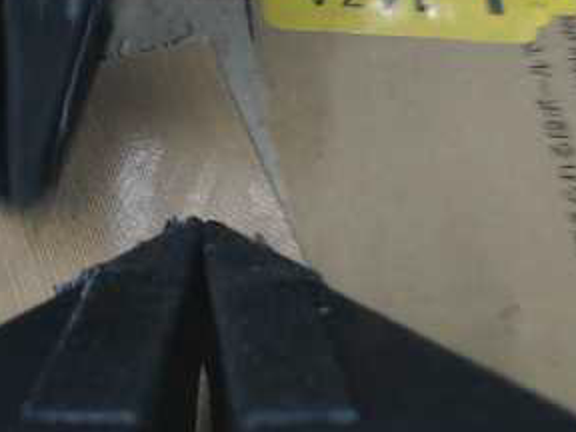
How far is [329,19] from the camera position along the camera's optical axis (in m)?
0.21

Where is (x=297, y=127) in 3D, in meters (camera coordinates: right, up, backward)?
(0.001, 0.014, -0.202)

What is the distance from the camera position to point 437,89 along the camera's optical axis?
21.2 centimetres

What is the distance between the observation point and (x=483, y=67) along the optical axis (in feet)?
0.71

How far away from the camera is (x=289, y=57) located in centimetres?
20.9

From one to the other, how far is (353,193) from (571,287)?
1.37 inches

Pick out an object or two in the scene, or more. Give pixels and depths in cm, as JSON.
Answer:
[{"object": "tape", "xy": [107, 205], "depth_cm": 17.9}]

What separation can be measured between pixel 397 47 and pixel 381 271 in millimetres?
44

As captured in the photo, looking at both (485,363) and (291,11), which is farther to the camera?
(291,11)

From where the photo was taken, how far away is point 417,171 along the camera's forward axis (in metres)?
0.20

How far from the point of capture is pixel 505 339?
187 millimetres

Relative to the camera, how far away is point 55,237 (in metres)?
0.17

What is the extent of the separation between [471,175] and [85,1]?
3.26 inches

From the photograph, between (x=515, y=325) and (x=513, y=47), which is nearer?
(x=515, y=325)

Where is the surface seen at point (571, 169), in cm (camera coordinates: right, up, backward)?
(4.4, 0.7, -20.8)

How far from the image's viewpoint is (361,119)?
0.673ft
